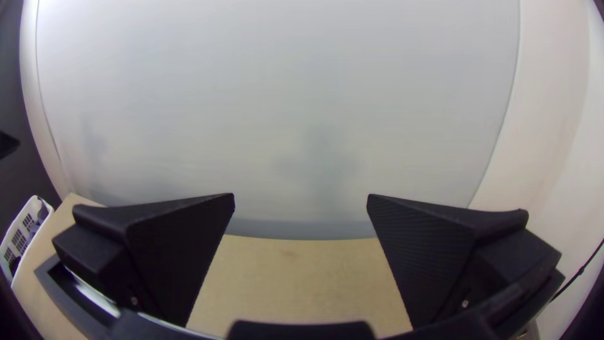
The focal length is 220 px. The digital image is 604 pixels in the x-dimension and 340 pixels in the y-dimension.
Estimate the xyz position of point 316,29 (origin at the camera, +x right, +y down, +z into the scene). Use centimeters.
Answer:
(2.5, -21.0, 35.8)

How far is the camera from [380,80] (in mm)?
403

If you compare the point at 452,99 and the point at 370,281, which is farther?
the point at 452,99

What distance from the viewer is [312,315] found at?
0.966 feet

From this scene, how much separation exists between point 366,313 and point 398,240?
352mm

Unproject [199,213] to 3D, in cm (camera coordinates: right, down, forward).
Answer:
(-3.9, 2.6, 7.2)

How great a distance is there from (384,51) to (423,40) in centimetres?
9.3

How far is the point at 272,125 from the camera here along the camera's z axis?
1.496 feet

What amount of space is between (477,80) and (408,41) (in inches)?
8.88

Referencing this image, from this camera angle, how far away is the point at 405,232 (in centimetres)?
7.1

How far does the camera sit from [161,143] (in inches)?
18.92

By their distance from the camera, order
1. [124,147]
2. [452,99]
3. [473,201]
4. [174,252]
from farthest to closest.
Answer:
[473,201] > [124,147] > [452,99] > [174,252]

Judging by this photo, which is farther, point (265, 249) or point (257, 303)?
point (265, 249)

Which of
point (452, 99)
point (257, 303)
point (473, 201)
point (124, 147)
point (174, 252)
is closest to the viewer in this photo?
point (174, 252)

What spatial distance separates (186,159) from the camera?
503 mm

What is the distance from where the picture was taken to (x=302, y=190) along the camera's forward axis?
53.8 cm

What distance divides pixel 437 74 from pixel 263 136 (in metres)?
0.410

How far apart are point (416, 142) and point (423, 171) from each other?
98 mm

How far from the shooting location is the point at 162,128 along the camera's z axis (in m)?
0.461

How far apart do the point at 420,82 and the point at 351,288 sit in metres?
0.441

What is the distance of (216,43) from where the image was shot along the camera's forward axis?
0.369 meters

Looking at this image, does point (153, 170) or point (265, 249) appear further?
point (153, 170)

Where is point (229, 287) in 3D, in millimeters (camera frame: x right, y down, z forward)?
(-142, 277, 335)
